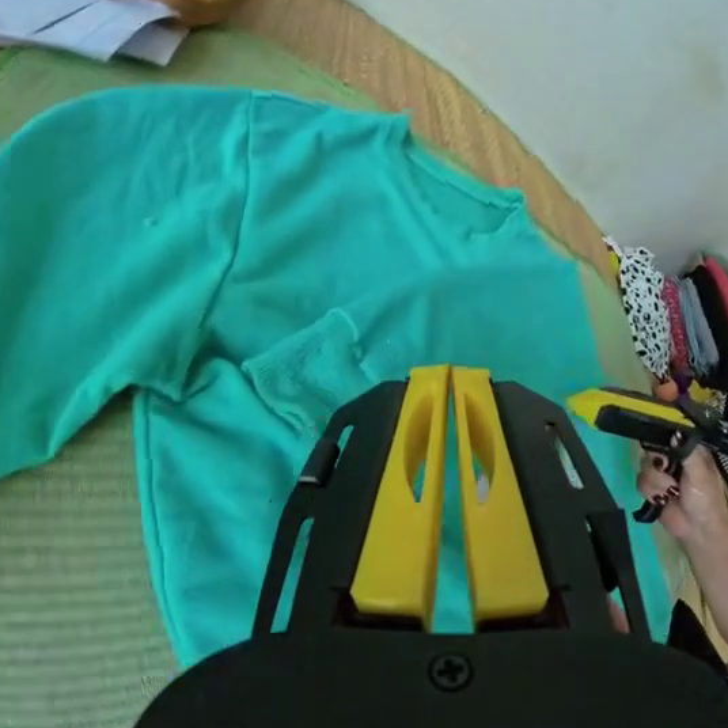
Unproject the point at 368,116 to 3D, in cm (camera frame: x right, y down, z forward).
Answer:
(-0.8, -29.3, 40.7)

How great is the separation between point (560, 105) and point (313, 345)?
947 mm

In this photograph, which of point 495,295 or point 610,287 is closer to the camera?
point 495,295

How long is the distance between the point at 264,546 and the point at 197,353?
0.380 feet

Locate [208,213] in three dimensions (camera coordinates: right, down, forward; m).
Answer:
(-0.116, -0.107, 0.261)

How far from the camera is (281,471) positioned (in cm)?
22.2

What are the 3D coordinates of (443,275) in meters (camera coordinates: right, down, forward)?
(0.086, -0.100, 0.414)

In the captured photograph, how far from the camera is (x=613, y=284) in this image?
1.000 meters

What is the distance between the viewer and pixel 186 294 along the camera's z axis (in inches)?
9.11

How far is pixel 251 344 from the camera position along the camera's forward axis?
0.807 ft

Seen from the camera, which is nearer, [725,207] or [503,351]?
[503,351]

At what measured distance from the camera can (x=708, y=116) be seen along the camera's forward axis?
67.0cm

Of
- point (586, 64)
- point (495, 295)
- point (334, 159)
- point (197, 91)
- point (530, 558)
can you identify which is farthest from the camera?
point (586, 64)

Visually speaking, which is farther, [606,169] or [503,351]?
[606,169]

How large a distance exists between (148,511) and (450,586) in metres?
0.212

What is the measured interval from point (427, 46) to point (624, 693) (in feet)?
3.135

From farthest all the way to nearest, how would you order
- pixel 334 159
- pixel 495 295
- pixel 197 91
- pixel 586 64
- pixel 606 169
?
pixel 606 169, pixel 586 64, pixel 495 295, pixel 334 159, pixel 197 91

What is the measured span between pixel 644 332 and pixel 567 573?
1.225 m

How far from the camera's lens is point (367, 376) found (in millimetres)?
299

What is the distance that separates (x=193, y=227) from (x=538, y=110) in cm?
93.3

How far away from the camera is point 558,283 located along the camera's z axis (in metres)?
0.626

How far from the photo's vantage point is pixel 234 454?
0.694 feet

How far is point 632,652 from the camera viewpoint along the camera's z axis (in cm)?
3.7
